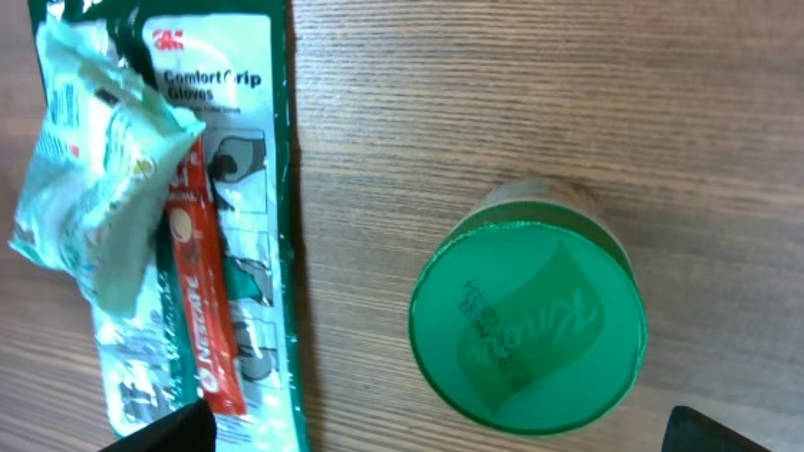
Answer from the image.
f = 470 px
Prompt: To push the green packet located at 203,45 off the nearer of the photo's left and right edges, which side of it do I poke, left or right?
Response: right

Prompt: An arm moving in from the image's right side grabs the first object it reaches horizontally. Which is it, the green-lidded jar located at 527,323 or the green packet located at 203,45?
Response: the green-lidded jar

